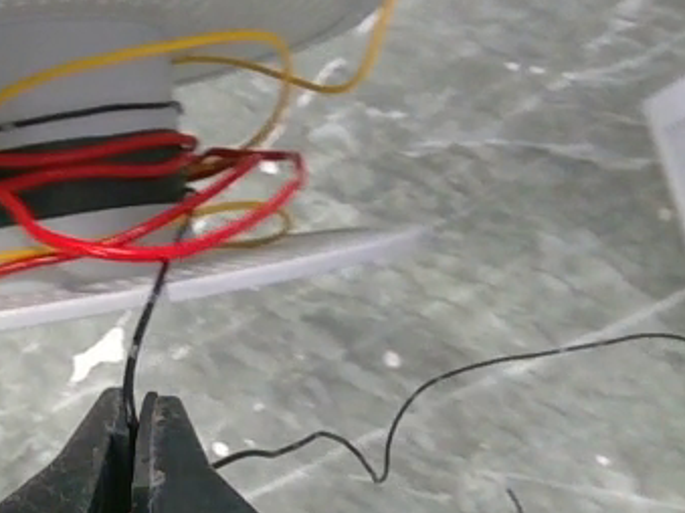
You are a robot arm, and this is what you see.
Q: camera to pixel (453, 318) distance pls
(A) 16.4 in
(B) 34.0 in
A: A
Q: quick q: pixel (673, 150) under 40 in from the cam?
(A) Yes
(B) No
A: A
Q: Is pixel (209, 423) less than 42 in from the camera?
(A) No
(B) Yes
A: B
Q: camera to pixel (514, 443) distance pls
(A) 72.8 in
(B) 15.9 in
(C) 26.4 in
(D) 43.9 in
A: B
Q: Check whether the distance from the camera to pixel (544, 41) is below 8 in.
(A) No
(B) Yes
A: A
Q: At what distance from the camera does pixel (655, 160) appear?
(A) 16.1 in
(B) 29.4 in
(C) 53.4 in
(D) 8.9 in
A: A
